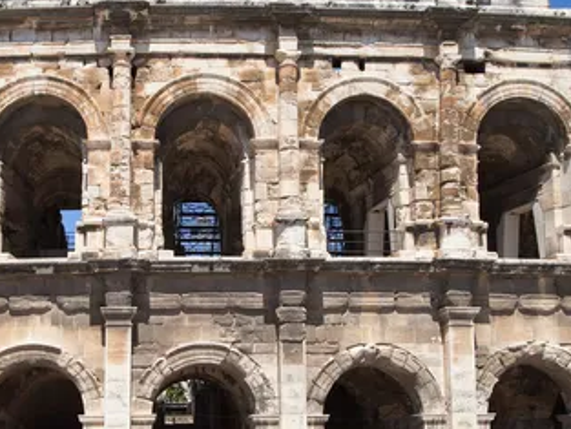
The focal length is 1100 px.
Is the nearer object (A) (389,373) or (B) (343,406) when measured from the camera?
(A) (389,373)

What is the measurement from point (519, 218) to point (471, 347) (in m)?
4.61

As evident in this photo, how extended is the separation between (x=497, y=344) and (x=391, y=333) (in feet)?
5.62

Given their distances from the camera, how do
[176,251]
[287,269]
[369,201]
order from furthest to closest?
[176,251] → [369,201] → [287,269]

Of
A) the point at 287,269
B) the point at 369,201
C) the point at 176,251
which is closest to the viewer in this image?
the point at 287,269

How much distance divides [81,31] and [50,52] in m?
0.60

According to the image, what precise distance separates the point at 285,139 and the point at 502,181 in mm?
5151

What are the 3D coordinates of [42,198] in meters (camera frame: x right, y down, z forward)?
(-4.76, -0.33, 21.51)

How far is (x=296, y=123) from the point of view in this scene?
1771 cm

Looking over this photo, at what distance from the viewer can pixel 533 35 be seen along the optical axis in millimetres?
18941

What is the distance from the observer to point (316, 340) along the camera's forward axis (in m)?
17.1

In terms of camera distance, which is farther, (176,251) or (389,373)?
(176,251)

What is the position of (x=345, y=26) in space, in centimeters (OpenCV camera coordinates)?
(98, -307, 1839)

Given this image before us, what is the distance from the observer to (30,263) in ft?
54.7

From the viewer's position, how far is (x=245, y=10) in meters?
18.0

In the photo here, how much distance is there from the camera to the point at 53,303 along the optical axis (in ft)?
55.3

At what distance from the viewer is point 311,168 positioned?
17.7 meters

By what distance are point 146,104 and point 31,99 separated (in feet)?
6.26

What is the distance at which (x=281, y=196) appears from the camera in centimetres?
1746

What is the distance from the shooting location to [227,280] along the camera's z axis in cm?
1709

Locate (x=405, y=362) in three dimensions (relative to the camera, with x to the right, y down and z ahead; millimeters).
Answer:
(1869, 2298, 17224)

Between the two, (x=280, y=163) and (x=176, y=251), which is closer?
(x=280, y=163)

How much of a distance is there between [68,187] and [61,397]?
4.32m
